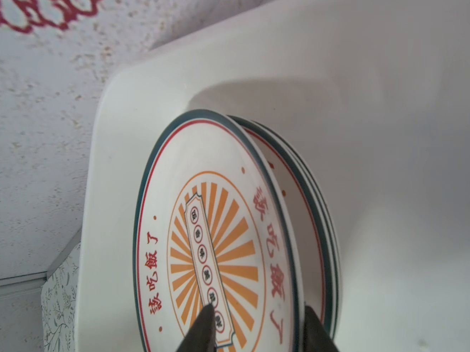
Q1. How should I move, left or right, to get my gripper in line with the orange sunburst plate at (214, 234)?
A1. left

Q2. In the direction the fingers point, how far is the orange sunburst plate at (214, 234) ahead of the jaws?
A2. approximately 6.6 centimetres

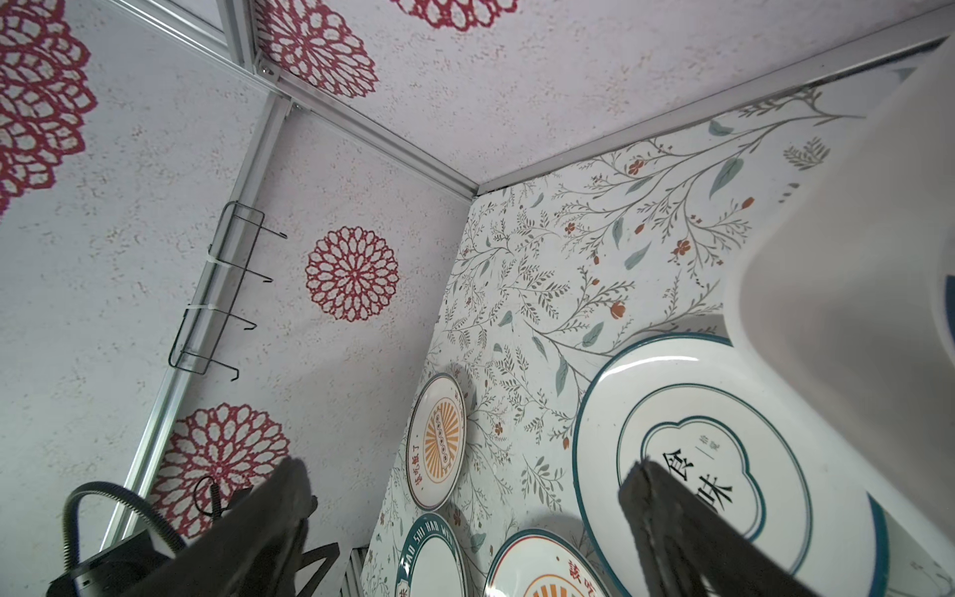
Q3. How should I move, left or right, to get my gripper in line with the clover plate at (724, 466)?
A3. right

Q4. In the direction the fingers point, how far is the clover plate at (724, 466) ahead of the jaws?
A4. approximately 8.7 centimetres

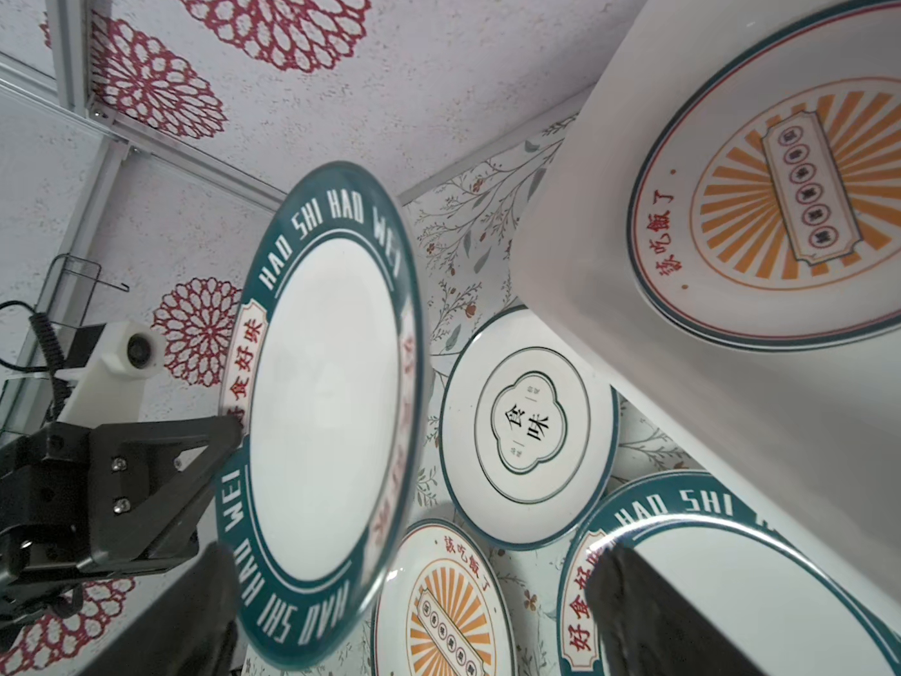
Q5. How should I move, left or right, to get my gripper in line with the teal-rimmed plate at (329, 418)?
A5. left

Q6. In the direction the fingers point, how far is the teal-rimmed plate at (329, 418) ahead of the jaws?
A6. approximately 9.9 centimetres

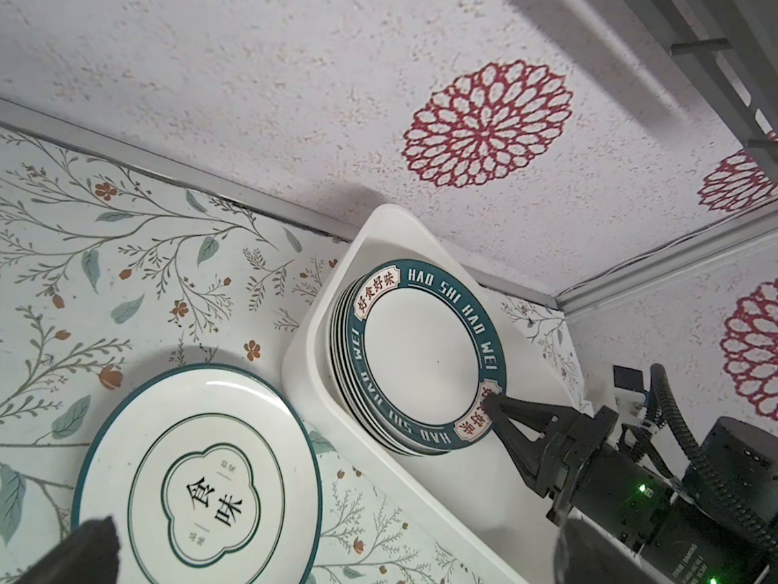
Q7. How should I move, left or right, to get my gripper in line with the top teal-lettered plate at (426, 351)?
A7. right

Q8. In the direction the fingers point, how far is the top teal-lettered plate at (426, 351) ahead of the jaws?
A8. approximately 32.7 centimetres

